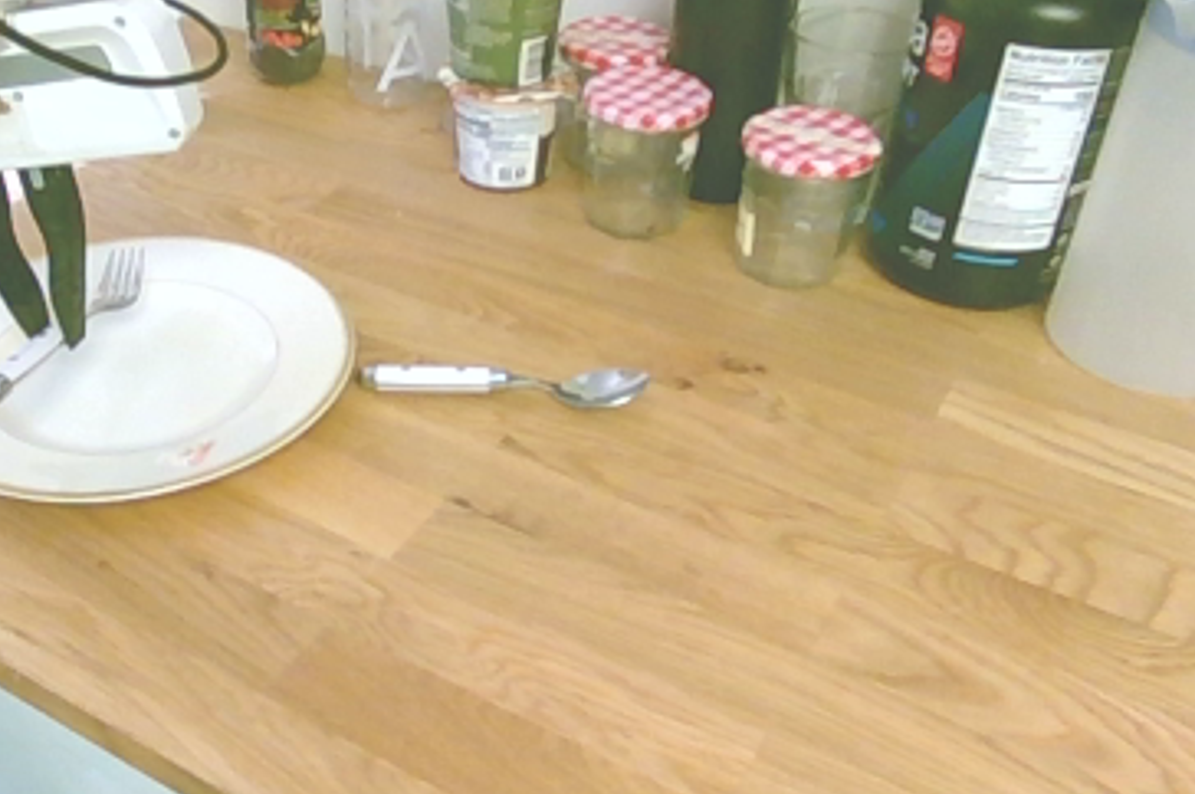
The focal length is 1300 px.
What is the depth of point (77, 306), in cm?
67.0
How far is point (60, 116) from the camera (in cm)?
61.1
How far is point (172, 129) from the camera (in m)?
0.608
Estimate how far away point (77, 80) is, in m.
0.603
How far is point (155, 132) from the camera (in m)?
0.610
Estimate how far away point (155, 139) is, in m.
0.612
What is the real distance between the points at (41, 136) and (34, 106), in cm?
1.4
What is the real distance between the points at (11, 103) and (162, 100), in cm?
7.4
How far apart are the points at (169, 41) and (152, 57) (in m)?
0.017
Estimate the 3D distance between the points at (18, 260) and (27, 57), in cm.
10.6
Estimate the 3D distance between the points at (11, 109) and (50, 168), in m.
0.033
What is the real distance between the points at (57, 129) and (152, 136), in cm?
4.6
